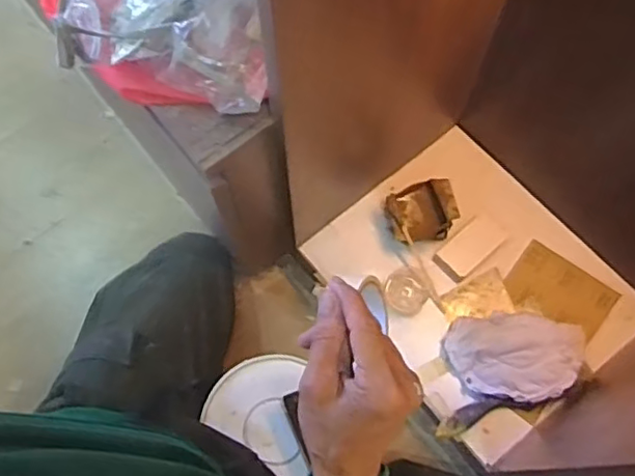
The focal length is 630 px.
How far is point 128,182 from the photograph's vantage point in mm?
1060

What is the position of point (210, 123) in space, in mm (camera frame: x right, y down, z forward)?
(-112, -119, 651)

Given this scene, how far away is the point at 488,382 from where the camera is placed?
86.7 centimetres

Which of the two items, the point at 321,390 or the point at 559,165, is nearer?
the point at 321,390

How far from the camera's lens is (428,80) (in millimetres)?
821

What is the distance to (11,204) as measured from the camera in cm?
106.5

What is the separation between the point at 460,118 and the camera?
1002 millimetres

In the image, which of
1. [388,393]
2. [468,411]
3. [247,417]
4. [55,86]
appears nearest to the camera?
[388,393]

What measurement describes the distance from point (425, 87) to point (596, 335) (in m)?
0.439

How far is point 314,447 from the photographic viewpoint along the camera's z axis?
41.6cm

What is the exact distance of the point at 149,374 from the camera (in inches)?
28.67

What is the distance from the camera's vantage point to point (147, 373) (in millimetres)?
728

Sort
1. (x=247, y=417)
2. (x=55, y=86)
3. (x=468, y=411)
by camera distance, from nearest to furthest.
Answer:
(x=247, y=417) → (x=468, y=411) → (x=55, y=86)

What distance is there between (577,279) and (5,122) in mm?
994

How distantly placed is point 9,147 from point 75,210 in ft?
0.601

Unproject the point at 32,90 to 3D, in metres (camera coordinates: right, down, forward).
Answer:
(-0.519, -0.268, 1.124)

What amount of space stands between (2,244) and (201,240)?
386 mm

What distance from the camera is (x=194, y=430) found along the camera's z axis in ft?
2.333

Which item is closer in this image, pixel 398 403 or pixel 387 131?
pixel 398 403

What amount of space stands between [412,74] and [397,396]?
46.8 cm

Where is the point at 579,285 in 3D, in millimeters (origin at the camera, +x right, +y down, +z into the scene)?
(378, 69, 933)

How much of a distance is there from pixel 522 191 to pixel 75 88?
0.782m

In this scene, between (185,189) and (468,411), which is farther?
(185,189)
